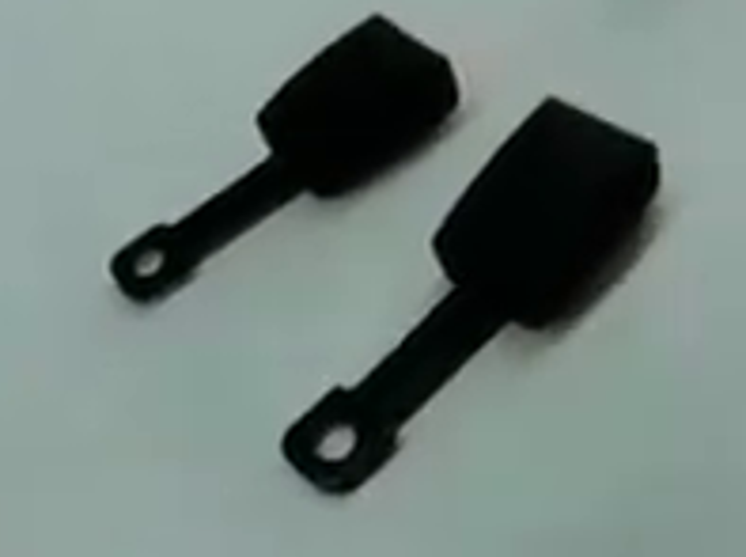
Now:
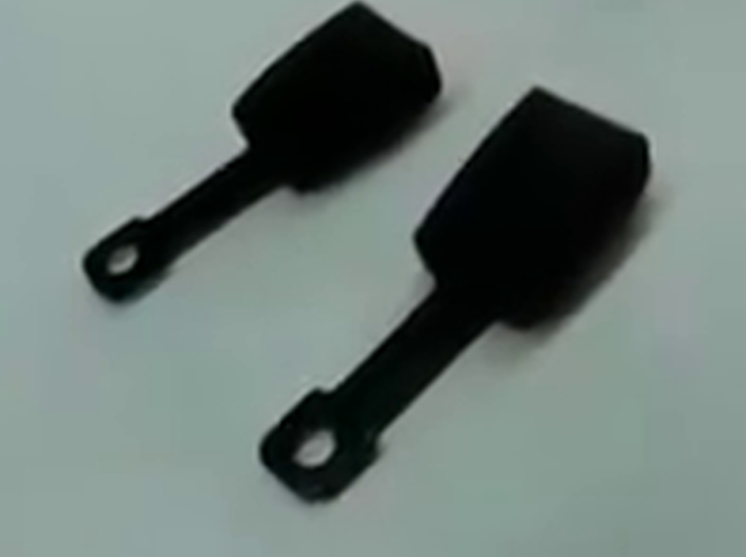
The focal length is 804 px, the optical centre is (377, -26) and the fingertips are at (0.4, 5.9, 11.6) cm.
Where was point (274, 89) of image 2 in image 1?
[296, 98]
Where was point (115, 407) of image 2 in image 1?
[134, 404]
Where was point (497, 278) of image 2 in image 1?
[512, 281]
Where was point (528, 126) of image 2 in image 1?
[542, 135]
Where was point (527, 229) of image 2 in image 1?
[541, 233]
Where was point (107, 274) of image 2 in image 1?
[135, 277]
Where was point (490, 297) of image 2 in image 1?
[505, 299]
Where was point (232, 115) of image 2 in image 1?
[256, 123]
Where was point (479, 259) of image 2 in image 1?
[494, 263]
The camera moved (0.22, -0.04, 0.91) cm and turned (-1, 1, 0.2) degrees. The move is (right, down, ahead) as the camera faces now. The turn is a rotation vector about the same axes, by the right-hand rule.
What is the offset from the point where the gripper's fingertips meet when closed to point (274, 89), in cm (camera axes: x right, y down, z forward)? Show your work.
Same point in image 1: (296, 98)
Lens distortion: small
Corrected for the turn = (296, 98) rotated by (1, -1, -0.2) degrees = (282, 84)
Shift in x = 282 - 274 = 8 px, too small to triangulate
Estimated depth: about 31.5 cm
Right of the camera = (x - centre x) * depth / focal length = (274 - 377) * 31.5 / 804 = -4.0 cm
Down from the camera = (y - centre y) * depth / focal length = (89 - (-26)) * 31.5 / 804 = 4.5 cm
From the fingertips = (right, down, depth) - fingertips = (-4.0, 4.5, 31.5) - (0.4, 5.9, 11.6) = (-4.4, -1.4, 19.9) cm
Between the fingers? no
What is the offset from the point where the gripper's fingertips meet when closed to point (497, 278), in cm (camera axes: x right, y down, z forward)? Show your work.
Same point in image 1: (512, 281)
Lens distortion: too large to triangulate
Estimated depth: about 23.1 cm
Right of the camera: about 3.7 cm
Down from the camera: about 9.3 cm
From the fingertips = (right, down, depth) - fingertips = (3.7, 9.3, 23.1) - (0.4, 5.9, 11.6) = (3.3, 3.4, 11.5) cm
Between the fingers? no
